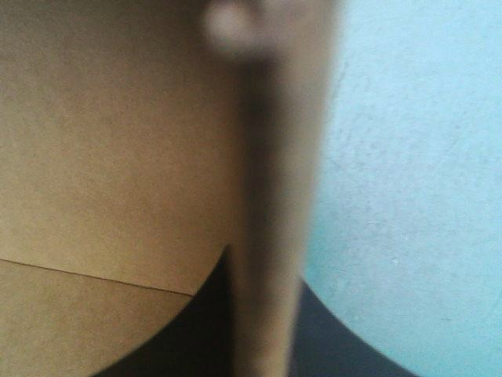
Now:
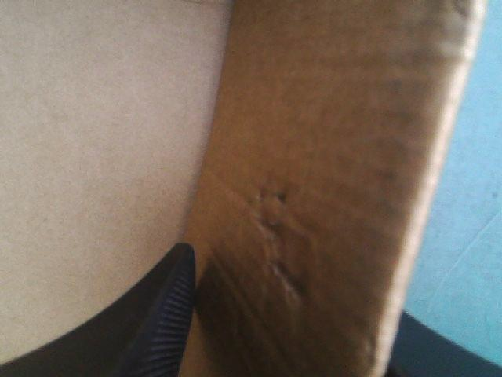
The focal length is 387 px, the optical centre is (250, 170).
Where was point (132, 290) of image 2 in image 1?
on the gripper
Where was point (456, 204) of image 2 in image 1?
[444, 131]
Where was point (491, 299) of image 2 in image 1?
[473, 196]
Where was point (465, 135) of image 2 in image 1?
[448, 86]
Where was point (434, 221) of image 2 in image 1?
[430, 143]
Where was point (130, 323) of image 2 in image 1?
on the gripper
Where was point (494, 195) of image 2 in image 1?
[470, 125]
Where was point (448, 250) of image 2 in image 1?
[440, 162]
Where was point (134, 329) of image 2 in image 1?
on the gripper
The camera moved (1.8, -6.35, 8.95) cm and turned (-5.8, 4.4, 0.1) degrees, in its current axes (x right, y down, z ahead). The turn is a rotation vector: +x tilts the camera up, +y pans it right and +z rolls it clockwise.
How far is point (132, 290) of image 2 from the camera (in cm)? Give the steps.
Match in image 1: it moves with the camera, so can't triangulate
Estimated depth: about 9.0 cm
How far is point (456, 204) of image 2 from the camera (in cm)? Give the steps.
Match in image 1: (444, 131)
Lens distortion: small
With the camera's turn undone = (444, 131) rotated by (5.8, -4.4, -0.1) degrees = (411, 93)
Parallax in y = 93 - 204 = -111 px
Pixels from centre = 93 - 170 = -77 px
Depth = (focal length * move down - pixels from centre * move ahead) / parallax = (387 * (-6.35) - (-77) * 8.95) / (-111) = (-2457.45 - (-689.15)) / (-111) = -1768.3 / (-111) = 15.9 cm
